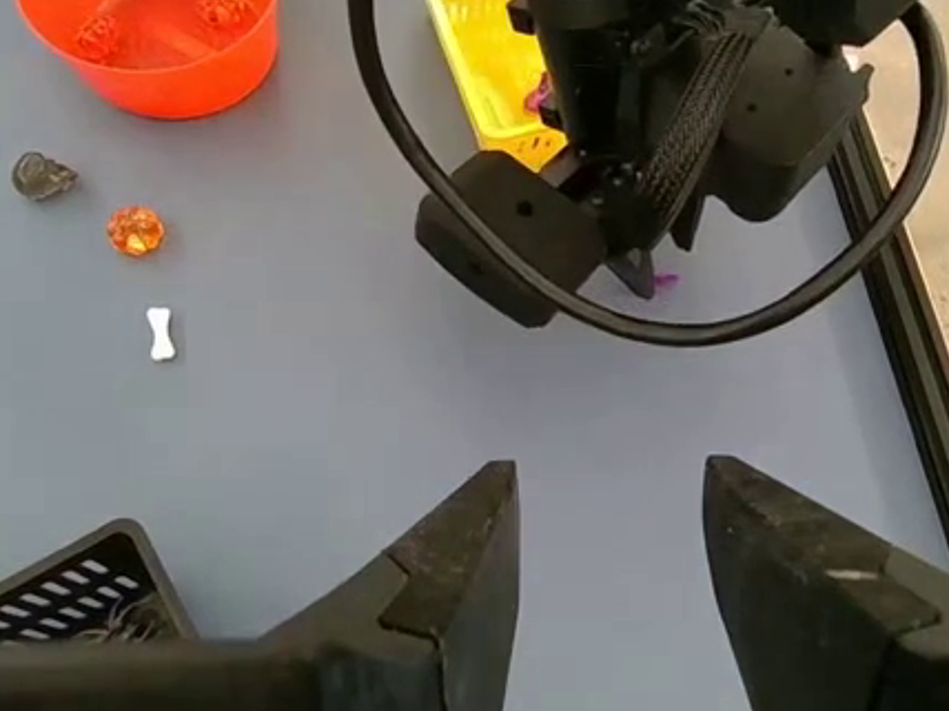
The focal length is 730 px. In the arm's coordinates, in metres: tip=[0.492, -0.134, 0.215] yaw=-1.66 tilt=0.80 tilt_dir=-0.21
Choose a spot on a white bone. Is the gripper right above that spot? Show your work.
White bone: pixel (158, 315)
Where the gripper would land: (500, 635)
Gap right in the picture ≈ -0.160 m
Gap up in the picture ≈ 0.134 m
Picture right, in the arm's axes = (cos(yaw), sin(yaw)) = (cos(-1.66), sin(-1.66)) = (-0.089, -0.996)
Picture up, in the arm's axes = (-sin(yaw), cos(yaw)) = (0.996, -0.089)
Move = gap right × picture right + gap up × picture up = -0.160 × (-0.089, -0.996) + 0.134 × (0.996, -0.089) = (0.148, 0.147) m
Goal = tip + move = (0.492, -0.134) + (0.148, 0.147) = (0.640, 0.013) m
Length of the move = √(0.148² + 0.147²) = 0.209 m
Lined up (within 0.02 m)? 0.209 ≥ 0.02, so no
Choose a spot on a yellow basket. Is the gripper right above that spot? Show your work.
Yellow basket: pixel (493, 56)
Where the gripper would land: (500, 635)
Gap right in the picture ≈ -0.012 m
Gap up in the picture ≈ 0.301 m
Picture right, in the arm's axes = (cos(yaw), sin(yaw)) = (cos(-1.66), sin(-1.66)) = (-0.089, -0.996)
Picture up, in the arm's axes = (-sin(yaw), cos(yaw)) = (0.996, -0.089)
Move = gap right × picture right + gap up × picture up = -0.012 × (-0.089, -0.996) + 0.301 × (0.996, -0.089) = (0.301, -0.015) m
Goal = tip + move = (0.492, -0.134) + (0.301, -0.015) = (0.793, -0.149) m
Length of the move = √(0.301² + (-0.015)²) = 0.301 m
Lined up (within 0.02 m)? 0.301 ≥ 0.02, so no
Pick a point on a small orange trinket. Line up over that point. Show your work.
Small orange trinket: pixel (134, 224)
Where the gripper would land: (500, 635)
Gap right in the picture ≈ -0.176 m
Gap up in the picture ≈ 0.176 m
Picture right, in the arm's axes = (cos(yaw), sin(yaw)) = (cos(-1.66), sin(-1.66)) = (-0.089, -0.996)
Picture up, in the arm's axes = (-sin(yaw), cos(yaw)) = (0.996, -0.089)
Move = gap right × picture right + gap up × picture up = -0.176 × (-0.089, -0.996) + 0.176 × (0.996, -0.089) = (0.191, 0.160) m
Goal = tip + move = (0.492, -0.134) + (0.191, 0.160) = (0.683, 0.026) m
Length of the move = √(0.191² + 0.160²) = 0.249 m
Lined up before the move (within 0.02 m)? 0.249 ≥ 0.02, so no
